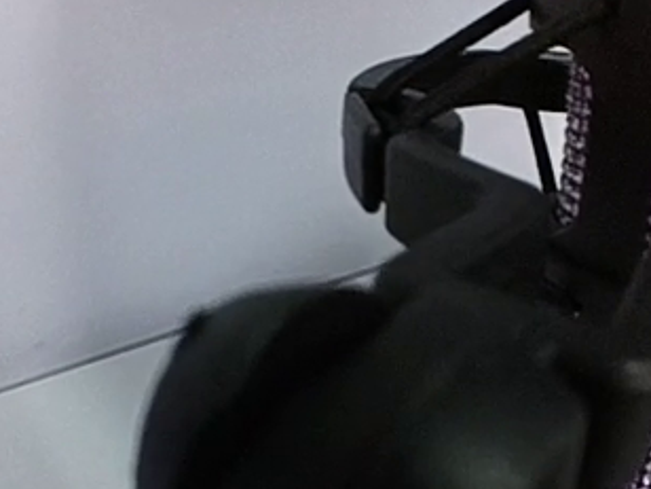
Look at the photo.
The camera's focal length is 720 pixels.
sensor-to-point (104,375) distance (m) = 0.532
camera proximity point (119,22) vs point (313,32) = point (119,22)
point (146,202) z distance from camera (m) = 0.552
